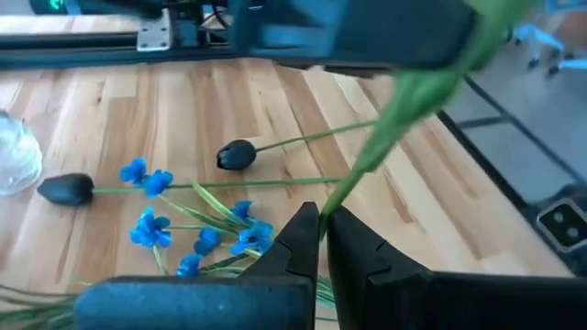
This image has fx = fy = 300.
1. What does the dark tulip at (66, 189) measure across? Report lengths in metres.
Maybe 0.030 metres.
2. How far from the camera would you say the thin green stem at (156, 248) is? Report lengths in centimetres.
Depth: 28.6 centimetres.
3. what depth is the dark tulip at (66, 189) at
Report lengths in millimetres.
Maybe 289 millimetres.
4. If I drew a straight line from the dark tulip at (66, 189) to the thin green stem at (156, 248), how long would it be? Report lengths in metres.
0.107 metres
